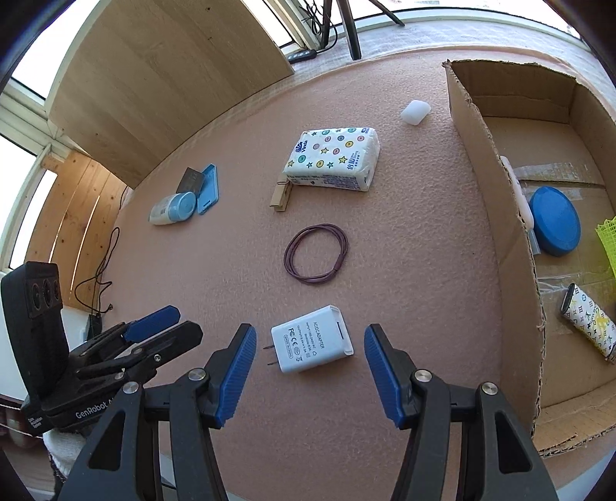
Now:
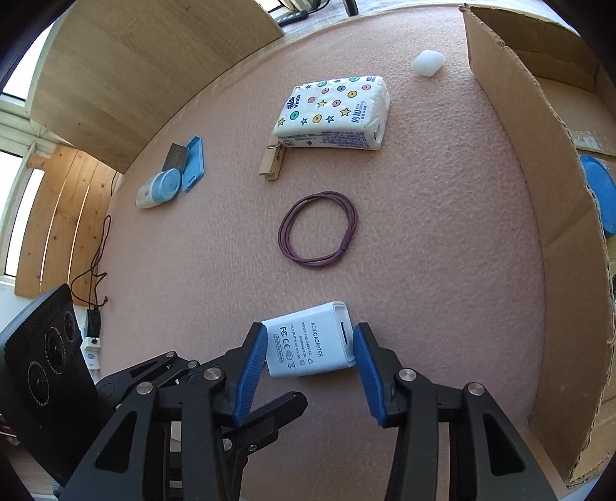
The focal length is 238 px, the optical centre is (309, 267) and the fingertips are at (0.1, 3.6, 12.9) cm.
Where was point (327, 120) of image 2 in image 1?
[327, 166]
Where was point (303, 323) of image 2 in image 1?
[308, 323]
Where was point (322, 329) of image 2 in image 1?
[323, 327]
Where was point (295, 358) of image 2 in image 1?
[302, 352]
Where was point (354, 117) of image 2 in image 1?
[349, 164]
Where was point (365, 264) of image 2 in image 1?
[353, 282]
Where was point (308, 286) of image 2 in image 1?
[306, 298]
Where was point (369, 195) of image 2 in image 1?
[358, 228]
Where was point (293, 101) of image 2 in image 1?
[301, 146]
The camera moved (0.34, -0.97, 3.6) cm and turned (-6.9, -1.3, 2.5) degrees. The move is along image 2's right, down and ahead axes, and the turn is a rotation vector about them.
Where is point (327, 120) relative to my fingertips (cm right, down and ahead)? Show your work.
Same point in image 1: (327, 166)
Lens distortion: too large to triangulate
Estimated depth ≈ 12.4 cm
Right of the camera ≈ 1.1 cm
Down from the camera ≈ -8.9 cm
Offset = (right, down, depth) − fingertips = (1.1, -8.9, 12.4) − (0.1, 3.6, 12.9) = (1.0, -12.5, -0.5) cm
Is that point where the fingertips would close? no
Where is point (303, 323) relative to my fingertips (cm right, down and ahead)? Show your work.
Same point in image 1: (308, 323)
Lens distortion: small
Corrected for the turn = (308, 323) rotated by (6.9, 1.3, -2.5) degrees = (315, 293)
Parallax in y = 293 − 323 = -30 px
Pixels from centre = 293 − 267 = 26 px
Depth = (focal length × move down − pixels from centre × move ahead) ÷ parallax = (238 × (-0.97) − 26 × 3.6) ÷ (-30) = (-230.86 − 93.6) ÷ (-30) = -324.46 ÷ (-30) = 10.8 cm
Right of the camera = (x − centre x) × depth ÷ focal length = (303 − 309) × 10.8 ÷ 238 = -0.3 cm
Down from the camera = (y − centre y) × depth ÷ focal length = (323 − 267) × 10.8 ÷ 238 = 2.5 cm
Offset = (right, down, depth) − fingertips = (-0.3, 2.5, 10.8) − (0.1, 3.6, 12.9) = (-0.4, -1.1, -2.1) cm
Is that point where the fingertips would close? maybe
